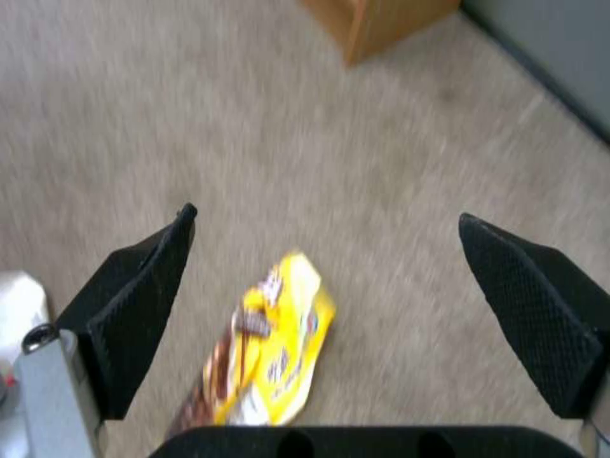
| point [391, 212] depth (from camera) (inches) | 13 |
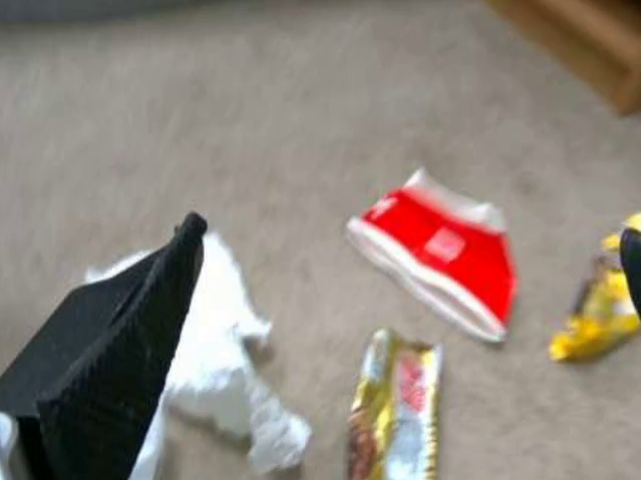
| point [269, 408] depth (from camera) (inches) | 12 |
